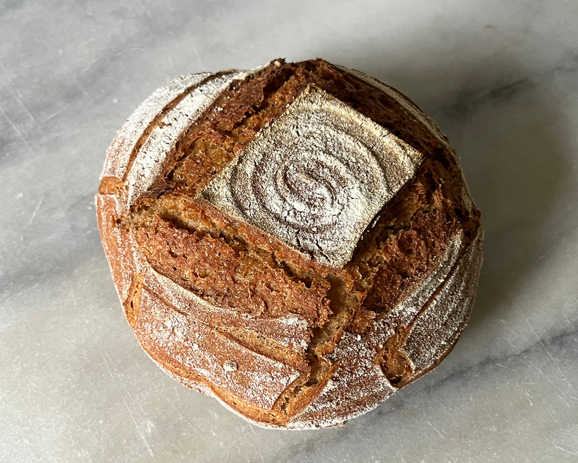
Give me the range from the camera to the bread. In inches, please. No need to be exact.
Answer:
approx. 16 in
Would you mind estimating how wide the bread is, in inches? No need to be exact.
Answer:
approx. 8 in
